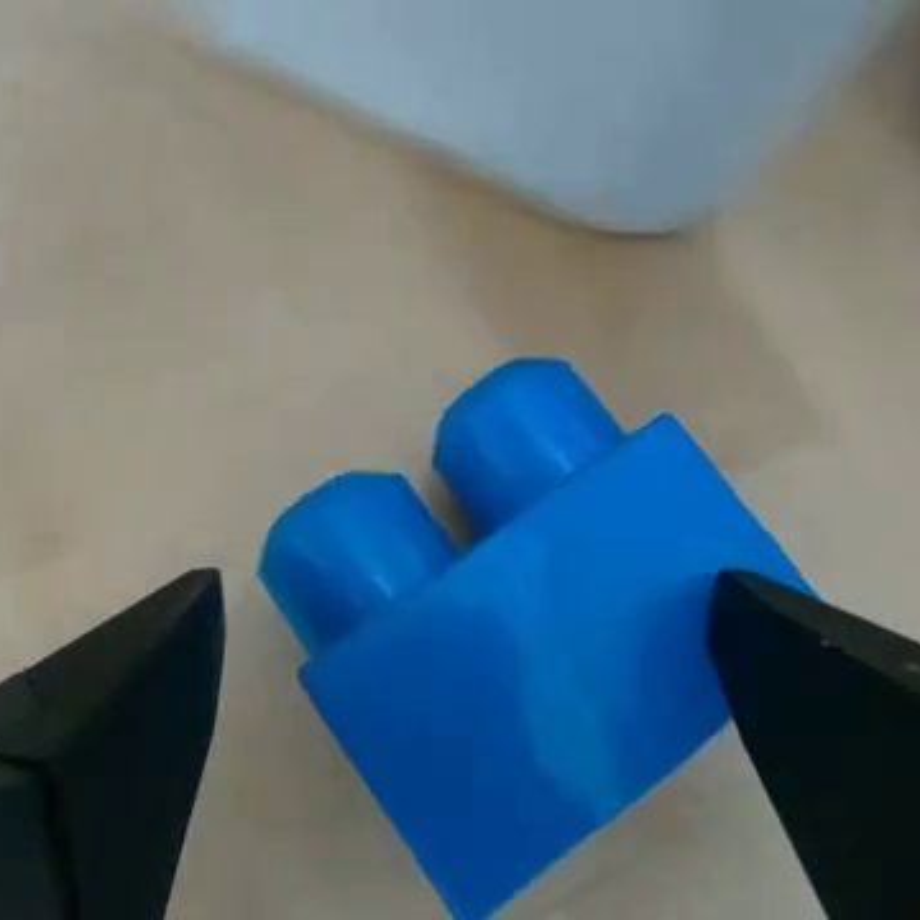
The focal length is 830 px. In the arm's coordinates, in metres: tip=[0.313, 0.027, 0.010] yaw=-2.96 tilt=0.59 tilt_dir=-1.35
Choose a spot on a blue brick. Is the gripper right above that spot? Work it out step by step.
Blue brick: at (532, 614)
Going straight down, the gripper lands at: (476, 605)
Gap right in the picture ~ 0.007 m
Gap up in the picture ~ -0.001 m
Picture right, in the arm's axes = (cos(yaw), sin(yaw)) = (cos(-2.96), sin(-2.96)) = (-0.984, -0.181)
Picture up, in the arm's axes = (-sin(yaw), cos(yaw)) = (0.181, -0.984)
Move = gap right * picture right + gap up * picture up = 0.007 * (-0.984, -0.181) + (-0.001) * (0.181, -0.984) = (-0.007, 0.000) m
Target = tip + move = (0.313, 0.027) + (-0.007, 0.000) = (0.306, 0.027) m
Length of the move = sqrt((-0.007)**2 + 0.000**2) = 0.007 m
Lined up (within 0.02 m)? 0.007 < 0.02, so yes
